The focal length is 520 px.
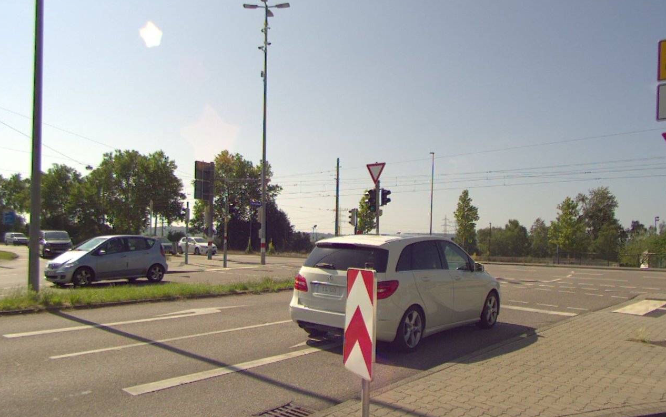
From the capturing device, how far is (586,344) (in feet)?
22.9

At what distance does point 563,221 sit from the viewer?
5685cm

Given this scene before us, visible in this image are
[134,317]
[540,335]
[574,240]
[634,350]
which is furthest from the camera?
[574,240]

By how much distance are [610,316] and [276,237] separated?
67464 mm

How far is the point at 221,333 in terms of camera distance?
296 inches

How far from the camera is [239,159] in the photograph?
249 feet

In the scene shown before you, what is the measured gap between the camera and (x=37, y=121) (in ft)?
32.4

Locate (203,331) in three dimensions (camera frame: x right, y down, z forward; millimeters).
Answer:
(-1936, 1765, 7553)

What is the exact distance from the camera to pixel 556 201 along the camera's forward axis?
56.5m

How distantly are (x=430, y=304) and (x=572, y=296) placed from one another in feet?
27.4

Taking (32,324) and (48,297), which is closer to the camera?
(32,324)

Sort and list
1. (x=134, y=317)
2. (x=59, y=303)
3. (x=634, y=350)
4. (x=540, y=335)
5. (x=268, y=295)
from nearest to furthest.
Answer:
(x=634, y=350) → (x=540, y=335) → (x=134, y=317) → (x=59, y=303) → (x=268, y=295)

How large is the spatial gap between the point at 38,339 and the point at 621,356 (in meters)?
7.51

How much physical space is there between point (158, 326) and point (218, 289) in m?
4.43

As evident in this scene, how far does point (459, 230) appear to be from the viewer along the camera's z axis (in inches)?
2440

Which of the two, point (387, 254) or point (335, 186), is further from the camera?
point (335, 186)

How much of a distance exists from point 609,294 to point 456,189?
160 feet

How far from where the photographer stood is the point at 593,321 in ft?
29.2

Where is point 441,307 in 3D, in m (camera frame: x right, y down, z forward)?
(1.58, 1.39, 7.59)

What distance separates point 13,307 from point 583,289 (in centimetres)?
1498

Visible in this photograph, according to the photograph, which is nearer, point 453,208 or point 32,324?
point 32,324

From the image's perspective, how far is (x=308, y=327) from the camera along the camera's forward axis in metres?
7.01

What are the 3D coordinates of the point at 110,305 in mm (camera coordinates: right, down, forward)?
(-4366, 1813, 9880)
